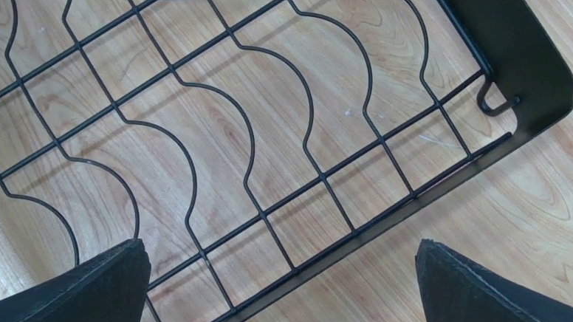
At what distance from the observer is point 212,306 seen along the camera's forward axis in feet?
0.83

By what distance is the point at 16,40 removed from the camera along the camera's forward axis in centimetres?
27.7

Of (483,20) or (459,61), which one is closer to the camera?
(483,20)

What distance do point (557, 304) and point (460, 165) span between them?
178mm

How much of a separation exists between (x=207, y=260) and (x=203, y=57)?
0.374 feet

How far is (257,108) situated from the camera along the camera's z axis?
0.887 feet

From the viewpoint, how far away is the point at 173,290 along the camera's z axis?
25.5cm

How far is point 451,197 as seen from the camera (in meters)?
0.26

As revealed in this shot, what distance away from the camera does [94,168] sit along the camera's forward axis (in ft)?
0.87

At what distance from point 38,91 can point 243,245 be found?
0.15 metres

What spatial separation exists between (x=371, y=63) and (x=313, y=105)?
1.62 inches

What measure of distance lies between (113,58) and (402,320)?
21.8 centimetres

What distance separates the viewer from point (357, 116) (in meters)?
0.27

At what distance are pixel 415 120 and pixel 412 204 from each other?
0.05 metres

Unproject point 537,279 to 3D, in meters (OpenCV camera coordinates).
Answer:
(0.137, 0.065, 0.255)

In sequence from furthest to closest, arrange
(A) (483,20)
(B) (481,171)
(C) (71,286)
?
(B) (481,171) > (A) (483,20) > (C) (71,286)

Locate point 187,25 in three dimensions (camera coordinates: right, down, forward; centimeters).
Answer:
(-5.7, -7.7, 27.8)

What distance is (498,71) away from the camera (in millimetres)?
252

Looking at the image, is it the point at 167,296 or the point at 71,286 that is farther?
the point at 167,296

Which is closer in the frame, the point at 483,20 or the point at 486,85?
the point at 483,20

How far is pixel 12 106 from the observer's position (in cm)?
27.1

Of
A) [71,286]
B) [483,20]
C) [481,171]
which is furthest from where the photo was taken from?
[481,171]

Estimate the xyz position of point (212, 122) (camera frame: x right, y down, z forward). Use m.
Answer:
(-0.042, -0.021, 0.269)
